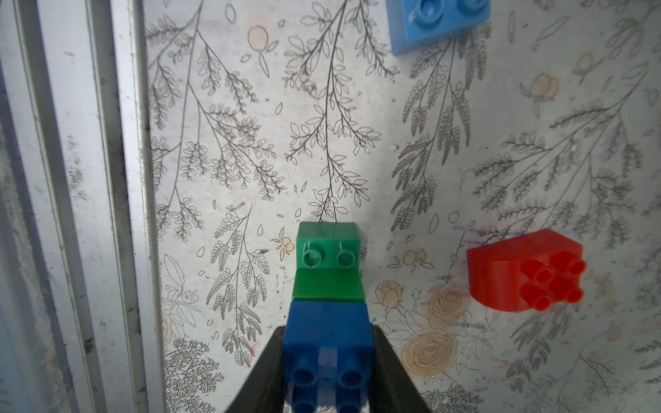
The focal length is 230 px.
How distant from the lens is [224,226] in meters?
0.129

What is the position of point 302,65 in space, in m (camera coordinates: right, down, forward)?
(-0.011, -0.060, 0.106)

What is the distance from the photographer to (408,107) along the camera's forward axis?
11.2 cm

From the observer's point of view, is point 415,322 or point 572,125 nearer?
point 572,125

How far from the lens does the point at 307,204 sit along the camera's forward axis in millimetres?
126

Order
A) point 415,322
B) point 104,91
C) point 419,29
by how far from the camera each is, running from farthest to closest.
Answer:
point 415,322 > point 104,91 > point 419,29

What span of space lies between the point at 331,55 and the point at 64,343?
233 mm

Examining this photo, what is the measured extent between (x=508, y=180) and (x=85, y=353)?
28.3 cm

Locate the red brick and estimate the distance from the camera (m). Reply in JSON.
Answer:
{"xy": [525, 271], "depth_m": 0.119}

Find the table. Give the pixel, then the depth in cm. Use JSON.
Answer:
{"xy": [250, 107], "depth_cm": 11.1}

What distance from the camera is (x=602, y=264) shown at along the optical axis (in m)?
0.142

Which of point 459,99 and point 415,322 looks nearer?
point 459,99

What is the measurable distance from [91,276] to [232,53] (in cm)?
14.5

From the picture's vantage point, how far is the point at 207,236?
0.131 metres

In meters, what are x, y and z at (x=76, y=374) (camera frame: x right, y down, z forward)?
(-0.174, 0.110, 0.161)

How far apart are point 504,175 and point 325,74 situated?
0.105 meters

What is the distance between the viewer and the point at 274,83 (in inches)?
4.24

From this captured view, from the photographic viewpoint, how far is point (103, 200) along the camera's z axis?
4.84 inches

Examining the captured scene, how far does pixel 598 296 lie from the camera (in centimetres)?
14.9
